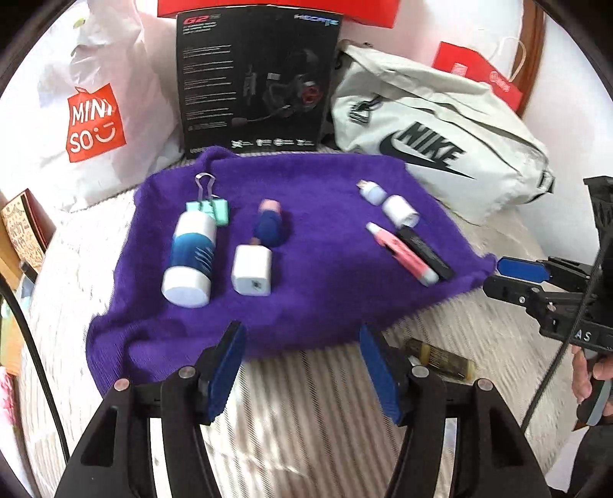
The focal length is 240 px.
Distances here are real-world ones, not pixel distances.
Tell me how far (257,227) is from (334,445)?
0.182m

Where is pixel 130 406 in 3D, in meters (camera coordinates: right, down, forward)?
(-0.058, 0.047, 0.052)

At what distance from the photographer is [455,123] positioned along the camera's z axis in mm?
233

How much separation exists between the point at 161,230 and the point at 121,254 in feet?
0.187

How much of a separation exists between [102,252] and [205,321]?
0.163m

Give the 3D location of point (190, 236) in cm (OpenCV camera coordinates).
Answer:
(-8.9, -2.4, 17.1)

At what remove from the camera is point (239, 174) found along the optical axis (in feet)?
0.830

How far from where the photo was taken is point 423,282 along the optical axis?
0.686 ft

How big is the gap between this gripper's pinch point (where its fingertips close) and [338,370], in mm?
60

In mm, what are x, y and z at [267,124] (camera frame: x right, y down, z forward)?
(-52, -205, 293)

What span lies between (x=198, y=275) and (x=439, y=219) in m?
0.258

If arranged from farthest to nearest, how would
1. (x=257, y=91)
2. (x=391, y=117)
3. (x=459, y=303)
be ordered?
(x=391, y=117)
(x=257, y=91)
(x=459, y=303)

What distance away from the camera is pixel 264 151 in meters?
0.330

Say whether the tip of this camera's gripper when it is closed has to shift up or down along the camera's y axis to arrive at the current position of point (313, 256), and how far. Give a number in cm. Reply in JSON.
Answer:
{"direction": "up", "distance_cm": 4.4}

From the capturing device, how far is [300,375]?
0.158 m

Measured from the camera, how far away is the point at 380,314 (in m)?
0.155

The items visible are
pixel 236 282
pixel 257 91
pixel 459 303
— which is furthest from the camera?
pixel 257 91

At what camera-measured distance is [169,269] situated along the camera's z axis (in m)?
0.156

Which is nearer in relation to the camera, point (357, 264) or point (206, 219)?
point (206, 219)

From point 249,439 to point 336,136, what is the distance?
41.2 cm

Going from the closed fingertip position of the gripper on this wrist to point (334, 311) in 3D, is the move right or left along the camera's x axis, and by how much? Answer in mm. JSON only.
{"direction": "right", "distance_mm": 25}

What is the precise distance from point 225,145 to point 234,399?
0.325m

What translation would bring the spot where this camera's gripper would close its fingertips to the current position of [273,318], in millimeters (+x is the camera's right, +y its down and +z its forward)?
(-23, 5, 47)

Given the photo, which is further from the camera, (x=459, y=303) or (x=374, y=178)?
(x=374, y=178)

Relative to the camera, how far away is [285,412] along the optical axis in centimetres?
14.1

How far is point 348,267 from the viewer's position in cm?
21.4
